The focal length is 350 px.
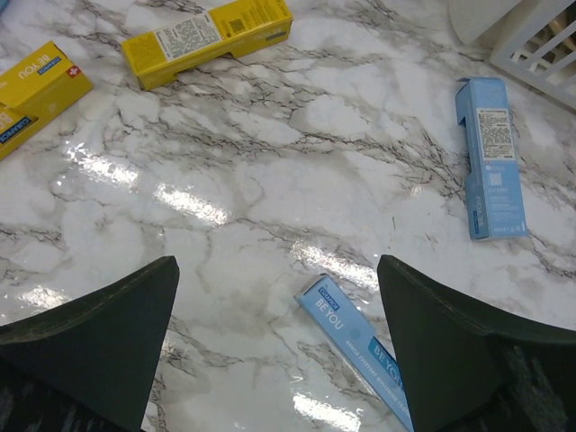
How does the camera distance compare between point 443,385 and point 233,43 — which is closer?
point 443,385

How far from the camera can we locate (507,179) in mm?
333

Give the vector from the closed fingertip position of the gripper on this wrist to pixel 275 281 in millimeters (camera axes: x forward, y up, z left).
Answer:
(177, -39, 7)

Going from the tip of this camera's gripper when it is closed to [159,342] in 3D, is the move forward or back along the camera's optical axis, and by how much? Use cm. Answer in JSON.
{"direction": "back", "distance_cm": 2.0}

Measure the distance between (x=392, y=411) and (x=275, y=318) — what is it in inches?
4.83

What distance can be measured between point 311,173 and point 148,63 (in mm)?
180

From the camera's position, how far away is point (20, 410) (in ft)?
0.213

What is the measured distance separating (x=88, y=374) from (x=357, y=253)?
27.9cm

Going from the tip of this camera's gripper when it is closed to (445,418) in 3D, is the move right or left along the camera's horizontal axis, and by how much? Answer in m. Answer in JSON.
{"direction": "right", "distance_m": 0.044}

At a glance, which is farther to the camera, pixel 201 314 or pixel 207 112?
pixel 207 112

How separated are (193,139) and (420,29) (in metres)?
0.280

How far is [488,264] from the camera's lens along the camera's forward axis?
351mm

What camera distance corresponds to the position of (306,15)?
38.0 centimetres

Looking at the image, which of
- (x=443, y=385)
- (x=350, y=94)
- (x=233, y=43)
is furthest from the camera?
(x=350, y=94)

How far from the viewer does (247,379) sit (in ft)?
1.012

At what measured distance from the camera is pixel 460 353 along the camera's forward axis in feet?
0.254

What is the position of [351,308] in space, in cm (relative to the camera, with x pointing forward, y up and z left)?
(29.1, -7.5, -5.0)

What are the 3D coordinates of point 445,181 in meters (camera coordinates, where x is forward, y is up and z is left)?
(0.363, 0.038, -0.160)

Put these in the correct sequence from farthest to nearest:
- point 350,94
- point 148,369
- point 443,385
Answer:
point 350,94
point 148,369
point 443,385

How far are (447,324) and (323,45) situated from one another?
1.180 ft

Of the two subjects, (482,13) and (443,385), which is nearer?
(443,385)

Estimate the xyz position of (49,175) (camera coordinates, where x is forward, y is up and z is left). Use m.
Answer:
(0.322, 0.039, 0.222)

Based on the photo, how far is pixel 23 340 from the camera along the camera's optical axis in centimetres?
6.7

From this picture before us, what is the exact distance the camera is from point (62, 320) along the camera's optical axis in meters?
0.082

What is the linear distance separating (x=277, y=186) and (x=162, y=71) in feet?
0.494

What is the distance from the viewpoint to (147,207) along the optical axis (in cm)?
32.6

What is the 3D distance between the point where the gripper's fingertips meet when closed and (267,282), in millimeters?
181
